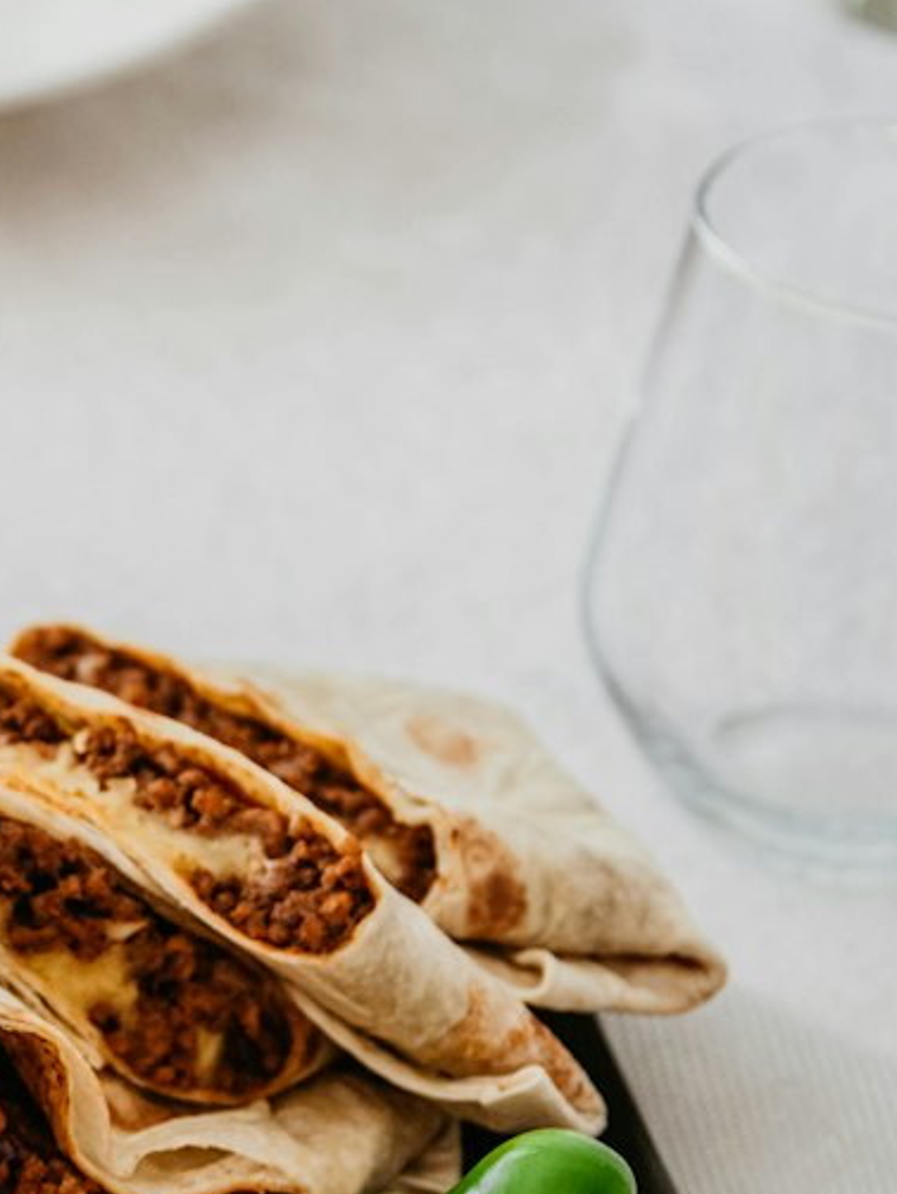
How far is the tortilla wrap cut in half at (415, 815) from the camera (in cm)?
102.7
